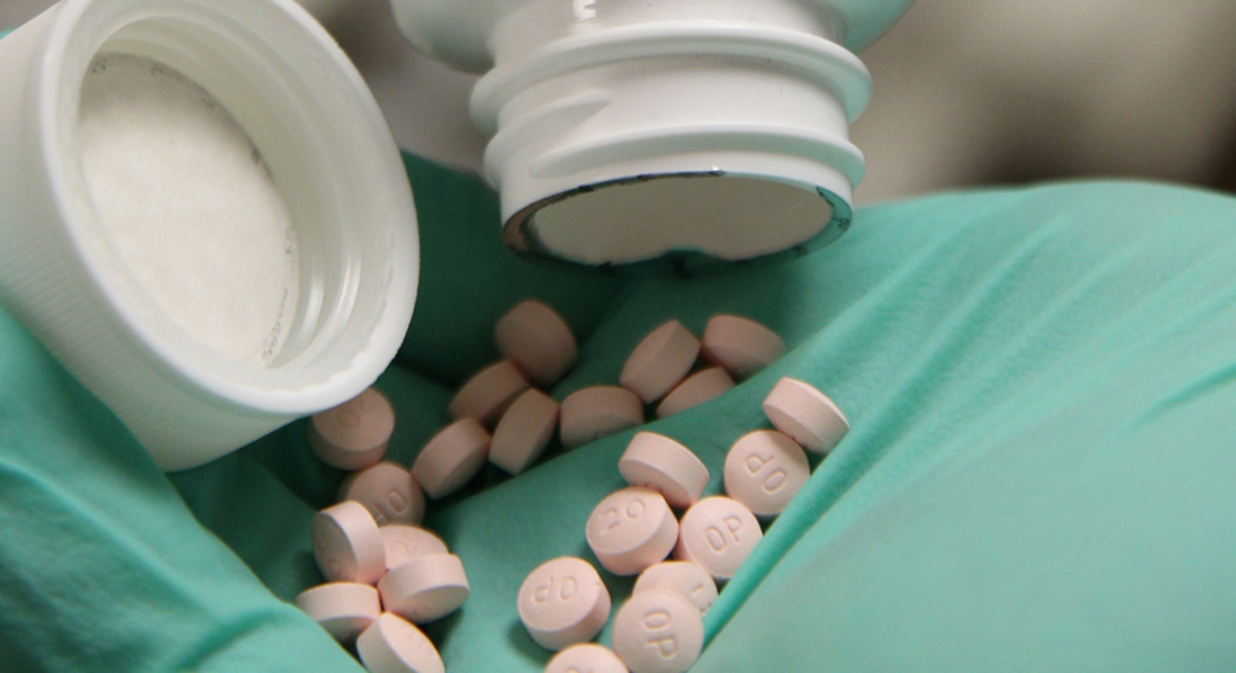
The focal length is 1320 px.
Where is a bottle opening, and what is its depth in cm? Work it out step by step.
Position in the image: (670, 219)
Opposite edges: (504, 232), (833, 210)
Span in the image = sqrt((833 - 504)^2 + (232 - 210)^2) = 330 px
Actual span ≈ 2.9 cm
Distance = focal length * actual span / span in the image = 1320 * 2.9 / 330 = 11.6 cm
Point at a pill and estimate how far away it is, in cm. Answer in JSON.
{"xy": [564, 603], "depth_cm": 9.9}
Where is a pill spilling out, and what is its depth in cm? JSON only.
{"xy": [664, 468], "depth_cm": 10.3}
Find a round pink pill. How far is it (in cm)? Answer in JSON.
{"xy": [631, 531], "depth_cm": 10.2}
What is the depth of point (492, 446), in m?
0.113
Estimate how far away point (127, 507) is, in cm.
8.4
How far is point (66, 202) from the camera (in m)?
0.079
